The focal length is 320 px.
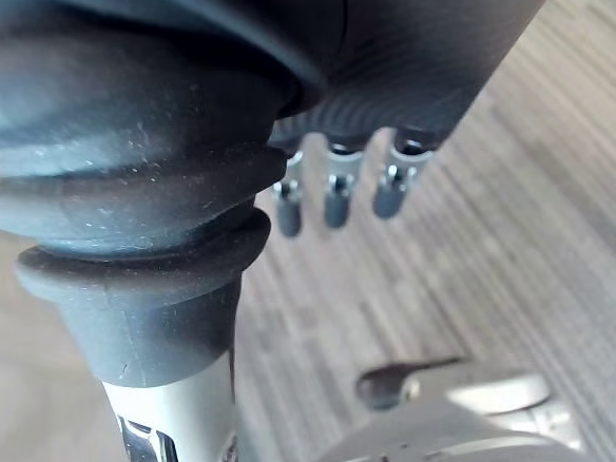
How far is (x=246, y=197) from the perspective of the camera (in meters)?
0.06

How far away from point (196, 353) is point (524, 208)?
0.58 m

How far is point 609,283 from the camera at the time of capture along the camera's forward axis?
45.9cm

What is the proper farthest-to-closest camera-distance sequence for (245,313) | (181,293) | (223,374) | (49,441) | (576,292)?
(245,313) > (576,292) > (49,441) > (223,374) > (181,293)

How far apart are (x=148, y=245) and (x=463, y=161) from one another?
60.1 cm

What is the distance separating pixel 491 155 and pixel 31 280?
631 millimetres

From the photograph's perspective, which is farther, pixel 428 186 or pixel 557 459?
pixel 428 186

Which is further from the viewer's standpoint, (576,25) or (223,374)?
(576,25)

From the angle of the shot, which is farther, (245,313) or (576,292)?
(245,313)

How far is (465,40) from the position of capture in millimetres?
75

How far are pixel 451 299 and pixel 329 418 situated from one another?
277 millimetres

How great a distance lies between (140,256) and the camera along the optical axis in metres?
0.06

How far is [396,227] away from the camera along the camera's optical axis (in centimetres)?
56.8

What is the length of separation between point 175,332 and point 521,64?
72.8 centimetres

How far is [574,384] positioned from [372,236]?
0.35 metres

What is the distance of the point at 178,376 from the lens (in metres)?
0.08

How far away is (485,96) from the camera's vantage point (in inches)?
23.27

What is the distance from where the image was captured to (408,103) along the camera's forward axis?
91 mm

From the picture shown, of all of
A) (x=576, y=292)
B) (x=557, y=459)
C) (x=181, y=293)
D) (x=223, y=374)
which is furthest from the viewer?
(x=576, y=292)

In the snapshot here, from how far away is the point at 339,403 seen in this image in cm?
51.1

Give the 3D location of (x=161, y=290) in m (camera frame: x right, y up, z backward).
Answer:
(-0.029, -0.012, -0.061)

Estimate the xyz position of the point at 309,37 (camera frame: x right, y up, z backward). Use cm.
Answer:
(0.0, 3.4, -5.9)

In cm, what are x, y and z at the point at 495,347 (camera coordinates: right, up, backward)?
(27.6, -17.3, -47.3)
